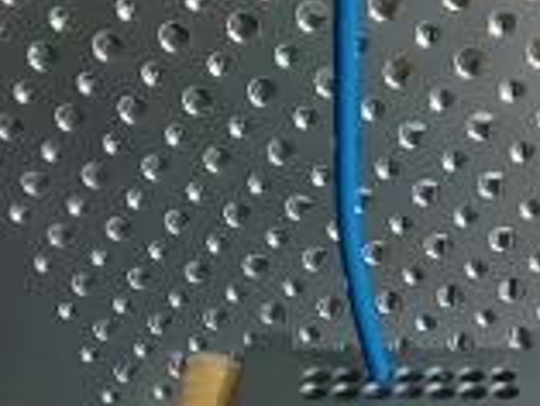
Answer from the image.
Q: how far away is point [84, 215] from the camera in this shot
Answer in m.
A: 0.336 meters.
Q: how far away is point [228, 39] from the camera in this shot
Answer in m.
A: 0.292 meters.
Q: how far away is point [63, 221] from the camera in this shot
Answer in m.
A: 0.339 meters.
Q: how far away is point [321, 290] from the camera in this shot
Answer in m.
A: 0.335 meters.
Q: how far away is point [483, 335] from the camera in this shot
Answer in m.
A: 0.332 meters.
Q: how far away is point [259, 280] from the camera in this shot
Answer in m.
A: 0.337 meters.
